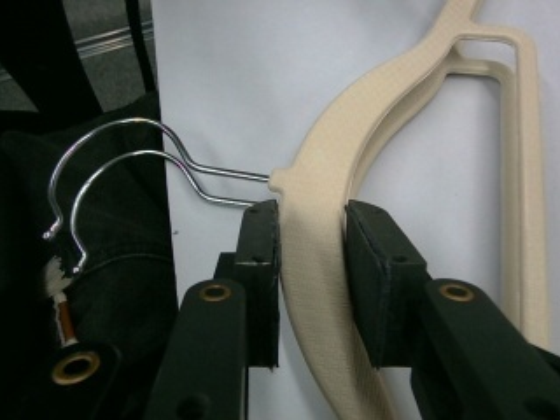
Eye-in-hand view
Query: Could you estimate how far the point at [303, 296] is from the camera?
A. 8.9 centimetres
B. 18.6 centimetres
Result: A. 8.9 centimetres
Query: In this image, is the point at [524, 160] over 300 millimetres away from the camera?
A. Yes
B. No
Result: B. No
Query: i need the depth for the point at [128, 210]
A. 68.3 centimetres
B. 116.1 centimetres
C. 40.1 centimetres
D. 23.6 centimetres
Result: D. 23.6 centimetres
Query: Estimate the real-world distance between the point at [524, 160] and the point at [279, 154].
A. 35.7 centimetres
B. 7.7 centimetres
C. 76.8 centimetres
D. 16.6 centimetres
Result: B. 7.7 centimetres
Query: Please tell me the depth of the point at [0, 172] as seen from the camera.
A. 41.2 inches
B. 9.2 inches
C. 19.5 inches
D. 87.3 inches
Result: B. 9.2 inches
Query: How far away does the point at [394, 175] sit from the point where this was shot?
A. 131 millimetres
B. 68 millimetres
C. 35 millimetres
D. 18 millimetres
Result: A. 131 millimetres
